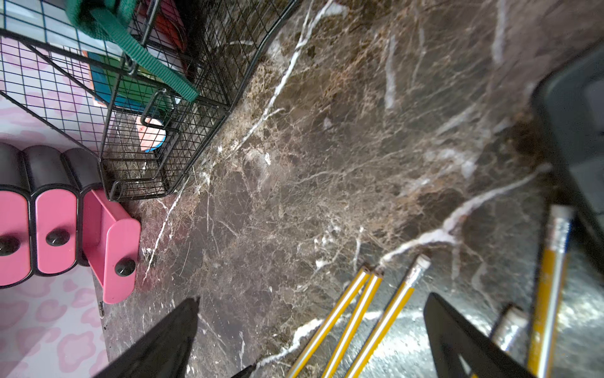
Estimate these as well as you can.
- farther item, the spot at pixel (144, 254) vs the spot at pixel (331, 135): The spot at pixel (144, 254)
- farther item, the spot at pixel (346, 24) vs the spot at pixel (328, 348): The spot at pixel (328, 348)
- farther item, the spot at pixel (385, 54) vs the spot at pixel (244, 104): The spot at pixel (244, 104)
- distance from camera to the spot at pixel (452, 243): 123mm
- Distance (the spot at pixel (346, 24), the spot at pixel (385, 54)): 39mm
